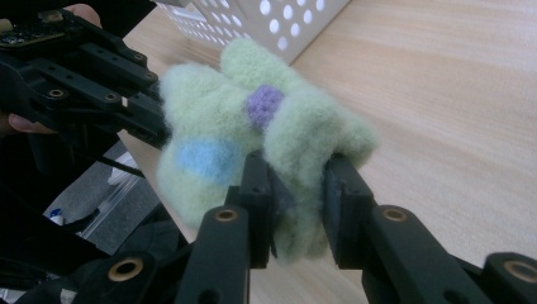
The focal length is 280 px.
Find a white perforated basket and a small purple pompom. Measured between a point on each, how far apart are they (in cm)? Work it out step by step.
White perforated basket: pixel (283, 23), depth ≈ 20.1 cm
Small purple pompom: pixel (264, 101), depth ≈ 9.3 cm
Gap in the image plane ≈ 7.8 cm
Depth gap = 20.1 - 9.3 = 10.8 cm
Total distance = sqrt(gap in the image plane^2 + depth gap^2) = sqrt(7.8^2 + 10.8^2) = 13.3 cm
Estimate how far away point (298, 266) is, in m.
0.141
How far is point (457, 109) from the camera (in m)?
0.145
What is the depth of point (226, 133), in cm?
9.6
